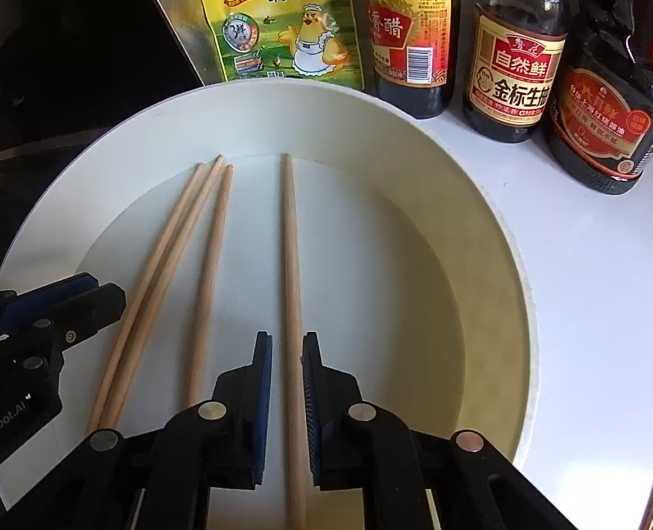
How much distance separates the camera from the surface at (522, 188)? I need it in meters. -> 0.214 m
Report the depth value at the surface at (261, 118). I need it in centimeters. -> 19.2 cm
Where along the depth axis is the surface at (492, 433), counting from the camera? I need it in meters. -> 0.103 m
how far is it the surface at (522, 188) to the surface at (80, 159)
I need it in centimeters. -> 30.3 cm
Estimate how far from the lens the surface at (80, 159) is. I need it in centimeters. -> 17.7 cm
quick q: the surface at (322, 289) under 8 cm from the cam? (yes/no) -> no
